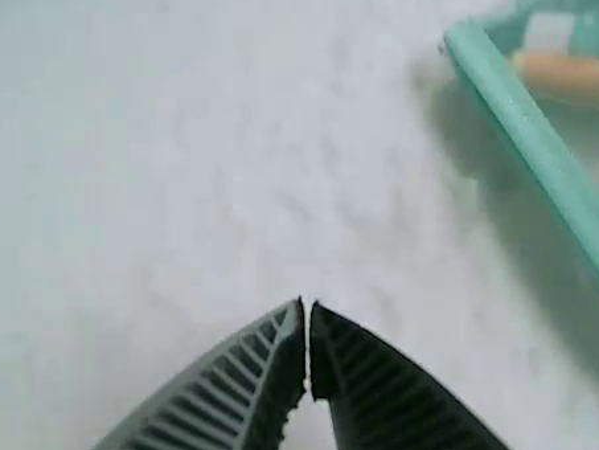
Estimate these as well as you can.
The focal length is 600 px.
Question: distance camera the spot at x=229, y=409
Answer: 9.9 cm

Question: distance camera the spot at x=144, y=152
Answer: 24.3 cm

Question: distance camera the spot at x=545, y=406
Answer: 16.4 cm

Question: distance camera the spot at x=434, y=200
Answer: 19.4 cm

